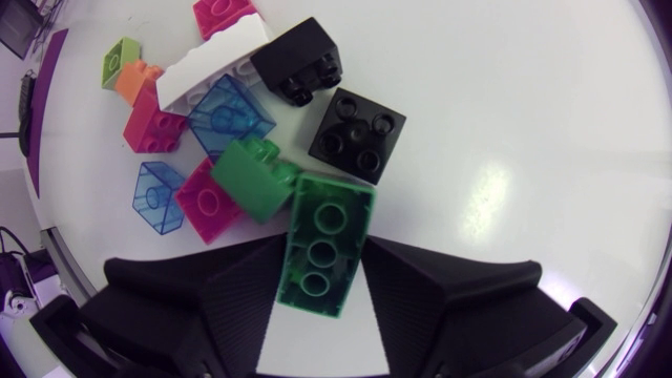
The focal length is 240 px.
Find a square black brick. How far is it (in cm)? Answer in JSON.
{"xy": [362, 125], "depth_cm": 9.5}
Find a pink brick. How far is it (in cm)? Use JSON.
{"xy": [208, 206], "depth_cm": 10.6}
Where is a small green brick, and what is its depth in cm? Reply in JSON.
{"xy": [255, 177], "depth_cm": 9.2}
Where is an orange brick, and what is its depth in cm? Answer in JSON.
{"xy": [139, 77], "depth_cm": 9.6}
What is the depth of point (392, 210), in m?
0.116
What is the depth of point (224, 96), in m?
0.099
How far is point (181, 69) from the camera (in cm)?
9.2
